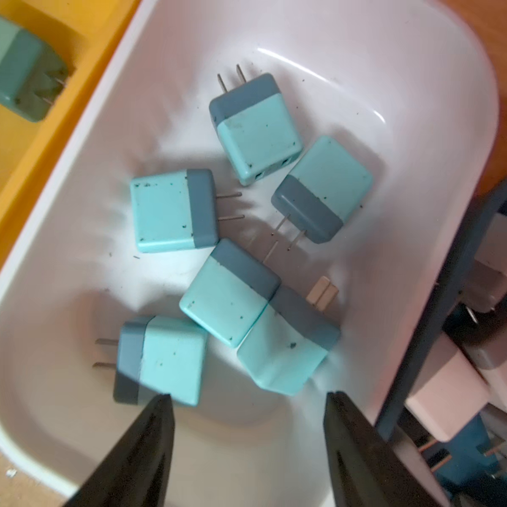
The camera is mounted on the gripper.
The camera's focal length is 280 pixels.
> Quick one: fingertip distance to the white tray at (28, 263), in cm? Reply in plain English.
About 11.4 cm.
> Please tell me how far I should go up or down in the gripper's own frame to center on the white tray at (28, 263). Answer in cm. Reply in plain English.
Shift 2.4 cm up.
